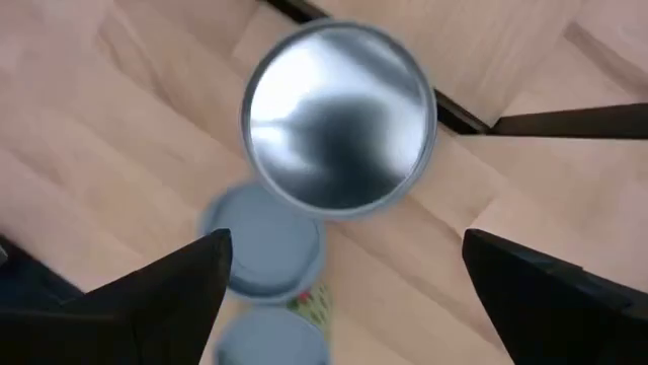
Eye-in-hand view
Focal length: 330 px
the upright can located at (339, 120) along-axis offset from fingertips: 2 centimetres
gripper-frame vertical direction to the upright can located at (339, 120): up
